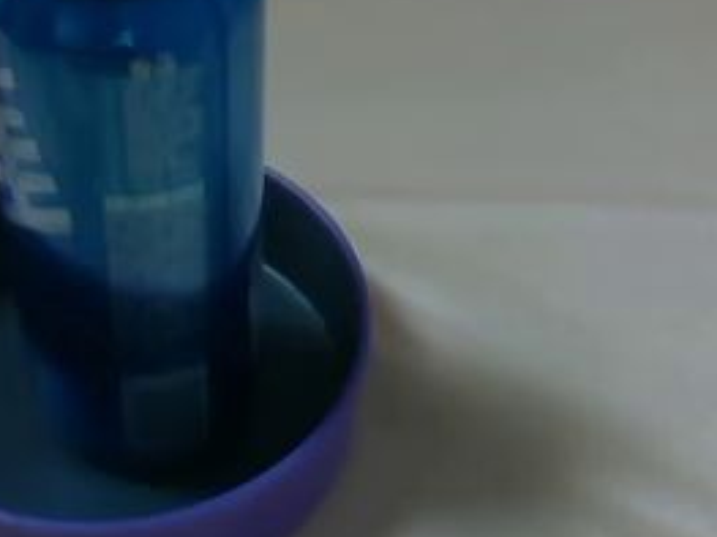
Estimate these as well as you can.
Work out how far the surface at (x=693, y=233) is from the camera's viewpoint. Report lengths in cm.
53.8 cm

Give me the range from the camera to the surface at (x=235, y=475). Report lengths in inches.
18.0 in

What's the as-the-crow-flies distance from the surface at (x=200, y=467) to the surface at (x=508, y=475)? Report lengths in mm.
86 mm

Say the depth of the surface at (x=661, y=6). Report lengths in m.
0.618 m

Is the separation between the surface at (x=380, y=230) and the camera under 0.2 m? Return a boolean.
false

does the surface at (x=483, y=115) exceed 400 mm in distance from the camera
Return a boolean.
true

